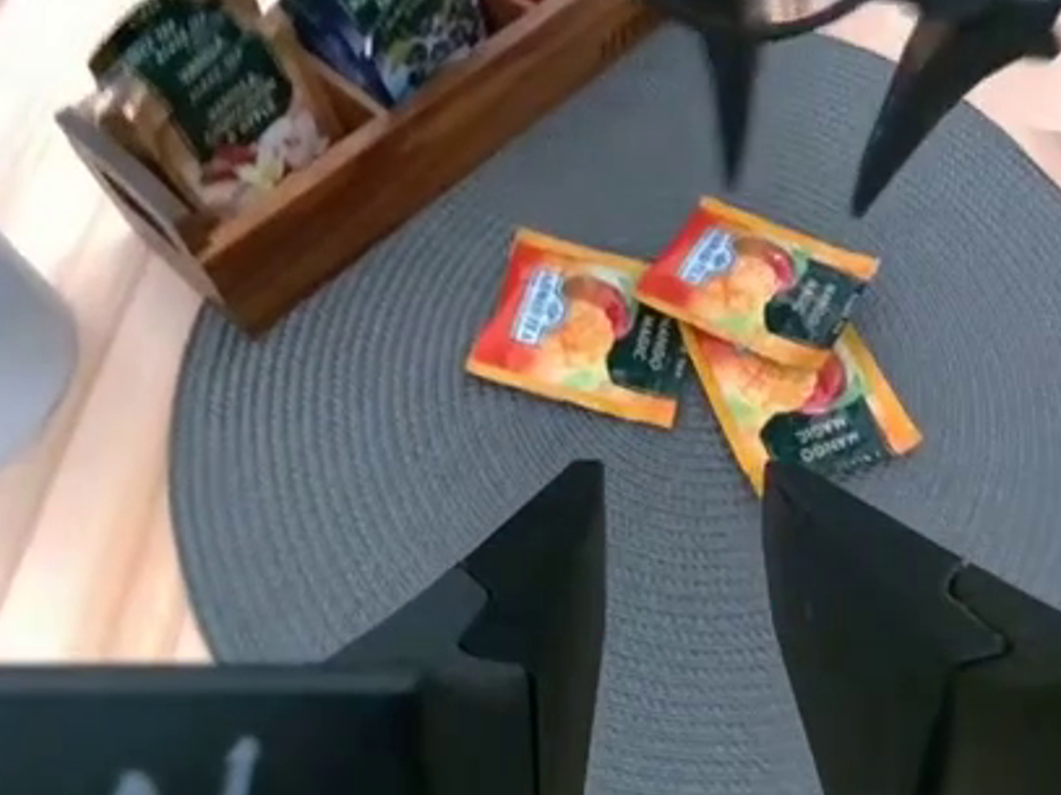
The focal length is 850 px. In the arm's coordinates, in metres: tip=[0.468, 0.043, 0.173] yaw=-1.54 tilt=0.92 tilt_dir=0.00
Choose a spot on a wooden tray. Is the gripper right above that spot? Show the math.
Wooden tray: at (254, 259)
Going straight down, the gripper lands at: (628, 729)
Offset right in the picture: about -0.127 m
Offset up in the picture: about 0.138 m
Picture right, in the arm's axes = (cos(yaw), sin(yaw)) = (cos(-1.54), sin(-1.54)) = (0.031, -1.000)
Picture up, in the arm's axes = (-sin(yaw), cos(yaw)) = (1.000, 0.031)
Move = offset right * picture right + offset up * picture up = -0.127 * (0.031, -1.000) + 0.138 * (1.000, 0.031) = (0.134, 0.131) m
New position = tip + move = (0.468, 0.043) + (0.134, 0.131) = (0.602, 0.174) m
Length of the move = sqrt(0.134^2 + 0.131^2) = 0.187 m
Lined up (within 0.02 m)? 0.187 >= 0.02, so no
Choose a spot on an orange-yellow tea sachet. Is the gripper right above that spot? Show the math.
Orange-yellow tea sachet: at (572, 345)
Going straight down, the gripper lands at: (628, 729)
Offset right in the picture: about -0.019 m
Offset up in the picture: about 0.128 m
Picture right, in the arm's axes = (cos(yaw), sin(yaw)) = (cos(-1.54), sin(-1.54)) = (0.031, -1.000)
Picture up, in the arm's axes = (-sin(yaw), cos(yaw)) = (1.000, 0.031)
Move = offset right * picture right + offset up * picture up = -0.019 * (0.031, -1.000) + 0.128 * (1.000, 0.031) = (0.127, 0.023) m
New position = tip + move = (0.468, 0.043) + (0.127, 0.023) = (0.595, 0.066) m
Length of the move = sqrt(0.127^2 + 0.023^2) = 0.129 m
Lined up (within 0.02 m)? 0.129 >= 0.02, so no
